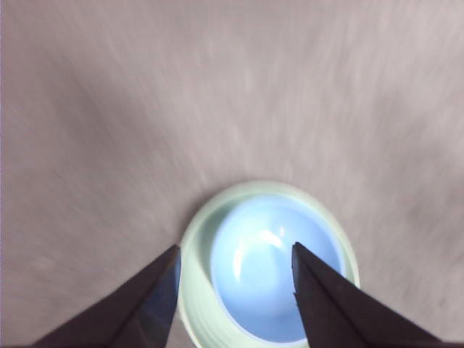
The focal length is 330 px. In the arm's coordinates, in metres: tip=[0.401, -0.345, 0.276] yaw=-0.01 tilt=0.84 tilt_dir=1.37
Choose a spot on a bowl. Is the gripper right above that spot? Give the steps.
Bowl: pixel (272, 269)
Where the gripper would land: (192, 306)
Offset right in the image ≈ 0.088 m
Offset up in the image ≈ 0.041 m
Image right, in the arm's axes = (cos(yaw), sin(yaw)) = (cos(-0.01), sin(-0.01)) = (1.000, -0.010)
Image up, in the arm's axes = (-sin(yaw), cos(yaw)) = (0.010, 1.000)
Move = offset right × image right + offset up × image up = 0.088 × (1.000, -0.010) + 0.041 × (0.010, 1.000) = (0.088, 0.040) m
New position = tip + move = (0.401, -0.345) + (0.088, 0.040) = (0.489, -0.305) m
Distance to move = √(0.088² + 0.040²) = 0.097 m
Lined up (within 0.02 m)? 0.097 ≥ 0.02, so no
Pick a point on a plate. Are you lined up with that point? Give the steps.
Plate: pixel (196, 254)
Where the gripper would land: (192, 306)
Offset right in the image ≈ 0.001 m
Offset up in the image ≈ 0.053 m
Image right, in the arm's axes = (cos(yaw), sin(yaw)) = (cos(-0.01), sin(-0.01)) = (1.000, -0.010)
Image up, in the arm's axes = (-sin(yaw), cos(yaw)) = (0.010, 1.000)
Move = offset right × image right + offset up × image up = 0.001 × (1.000, -0.010) + 0.053 × (0.010, 1.000) = (0.002, 0.053) m
New position = tip + move = (0.401, -0.345) + (0.002, 0.053) = (0.403, -0.292) m
Distance to move = √(0.002² + 0.053²) = 0.053 m
Lined up (within 0.02 m)? 0.053 ≥ 0.02, so no
